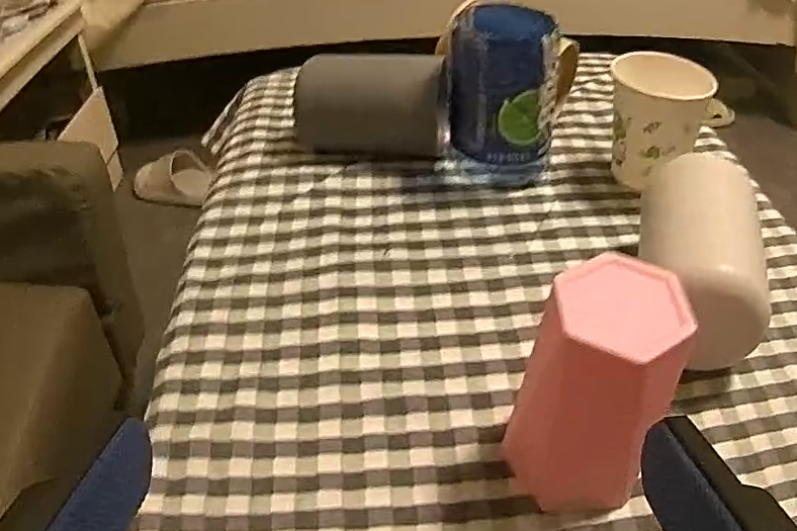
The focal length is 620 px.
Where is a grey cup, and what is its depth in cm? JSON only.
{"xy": [368, 105], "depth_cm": 41.0}
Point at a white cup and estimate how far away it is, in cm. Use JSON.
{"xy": [707, 262], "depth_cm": 25.9}
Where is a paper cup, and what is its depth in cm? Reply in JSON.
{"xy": [661, 115], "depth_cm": 35.6}
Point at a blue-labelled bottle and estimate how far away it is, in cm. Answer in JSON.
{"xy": [505, 95], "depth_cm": 36.9}
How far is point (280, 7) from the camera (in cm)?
124.2
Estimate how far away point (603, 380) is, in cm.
19.4
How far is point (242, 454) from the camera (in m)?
0.267
